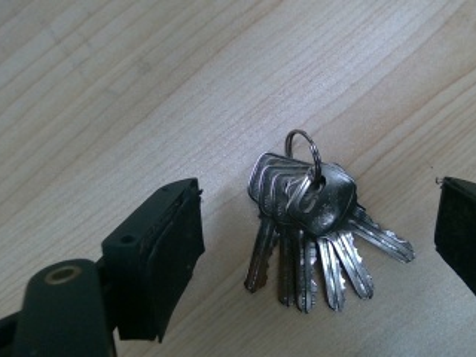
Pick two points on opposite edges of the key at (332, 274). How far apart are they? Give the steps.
Physical span ≈ 2.7 cm
Endpoints: (326, 238), (339, 310)
Apparent span = √((339 - 326)² + (310 - 238)²) = 73 px
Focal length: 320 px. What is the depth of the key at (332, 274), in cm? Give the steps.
Depth = focal length × physical span / apparent span = 320 × 2.7 / 73 = 11.8 cm
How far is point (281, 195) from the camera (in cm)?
11.8
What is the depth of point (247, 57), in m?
0.124
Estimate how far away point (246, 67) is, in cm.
12.4
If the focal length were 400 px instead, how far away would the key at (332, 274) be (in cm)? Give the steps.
Depth = focal length × physical span / apparent span = 400 × 2.7 / 73 = 14.8 cm
